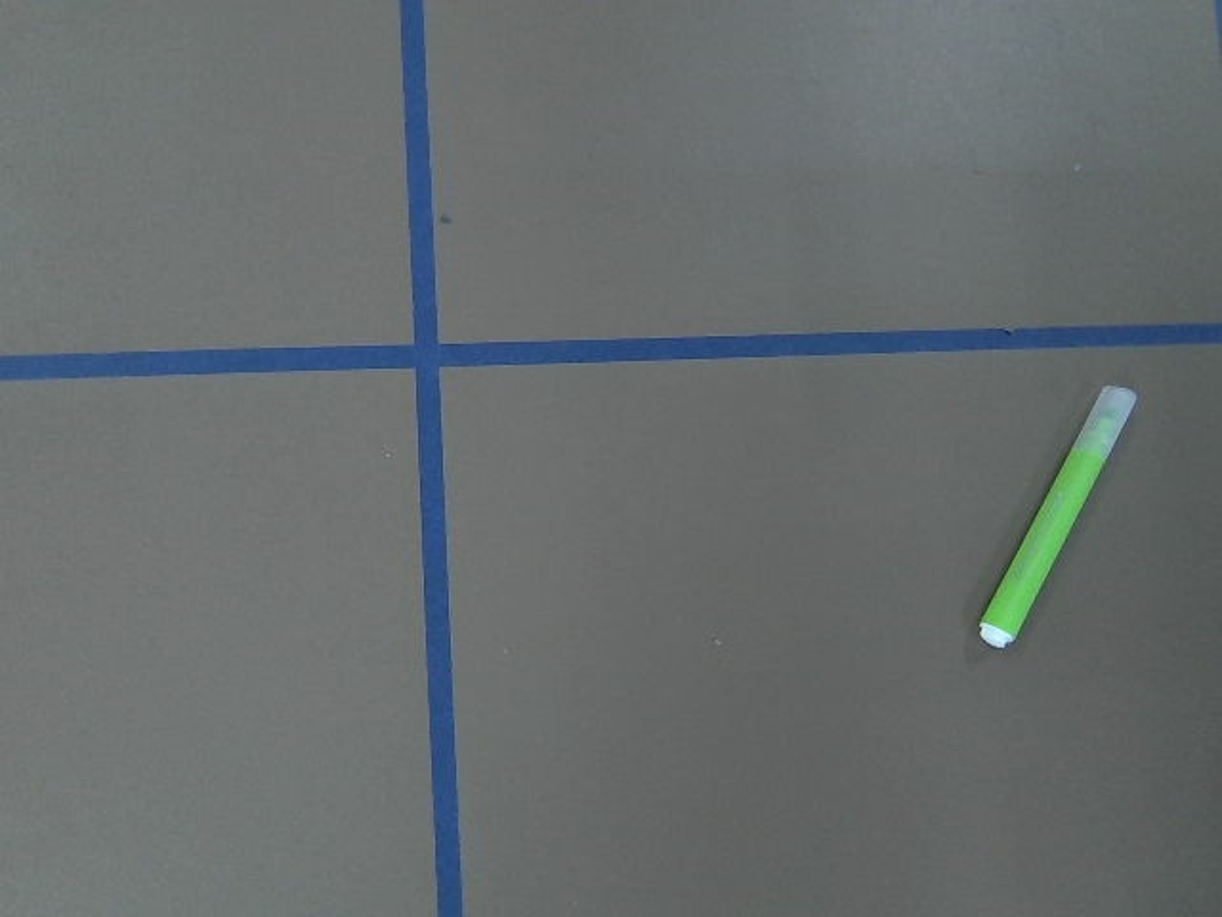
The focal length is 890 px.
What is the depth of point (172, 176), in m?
0.370
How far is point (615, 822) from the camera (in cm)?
37.6
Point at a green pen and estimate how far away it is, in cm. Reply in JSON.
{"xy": [1003, 619], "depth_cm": 38.2}
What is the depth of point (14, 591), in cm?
35.1
